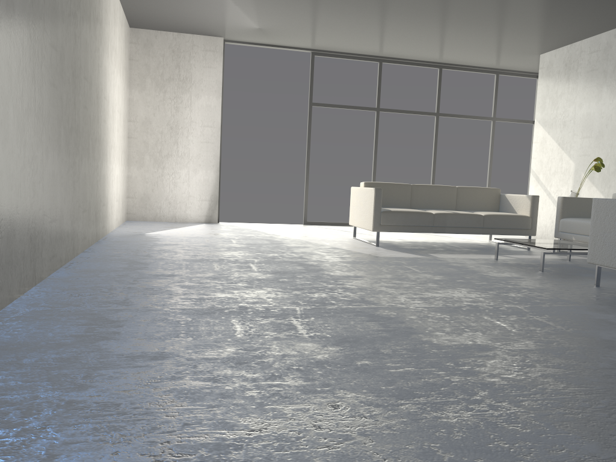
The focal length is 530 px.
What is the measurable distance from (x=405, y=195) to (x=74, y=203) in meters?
3.59

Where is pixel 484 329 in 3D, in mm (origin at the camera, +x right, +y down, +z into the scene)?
(773, 431, 2336)

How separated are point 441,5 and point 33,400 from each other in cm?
538

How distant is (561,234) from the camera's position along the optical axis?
556 centimetres

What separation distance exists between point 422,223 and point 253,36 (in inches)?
138

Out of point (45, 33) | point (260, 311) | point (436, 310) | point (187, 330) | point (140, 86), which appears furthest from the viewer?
point (140, 86)

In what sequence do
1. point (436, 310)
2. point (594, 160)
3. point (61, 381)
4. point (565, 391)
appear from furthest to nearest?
point (594, 160), point (436, 310), point (565, 391), point (61, 381)

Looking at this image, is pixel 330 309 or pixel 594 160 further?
pixel 594 160

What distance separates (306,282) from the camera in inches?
128

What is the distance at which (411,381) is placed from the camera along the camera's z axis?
1665 millimetres

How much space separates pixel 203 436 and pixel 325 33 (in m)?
6.28

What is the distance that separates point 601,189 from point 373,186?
2657 mm

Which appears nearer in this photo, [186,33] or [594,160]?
[594,160]

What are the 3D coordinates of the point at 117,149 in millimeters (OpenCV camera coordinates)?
(-2126, -907, 5937)

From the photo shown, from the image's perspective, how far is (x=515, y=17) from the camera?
577 centimetres

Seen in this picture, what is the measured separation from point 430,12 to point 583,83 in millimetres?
2206

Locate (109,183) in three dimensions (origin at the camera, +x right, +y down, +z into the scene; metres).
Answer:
(-2.02, -0.48, 5.44)

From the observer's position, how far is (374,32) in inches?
260

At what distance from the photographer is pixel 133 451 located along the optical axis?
1161 mm

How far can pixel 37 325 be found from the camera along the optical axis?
208 cm

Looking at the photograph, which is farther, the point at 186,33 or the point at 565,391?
the point at 186,33

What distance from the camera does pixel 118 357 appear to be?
69.1 inches

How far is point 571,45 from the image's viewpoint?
6.69m
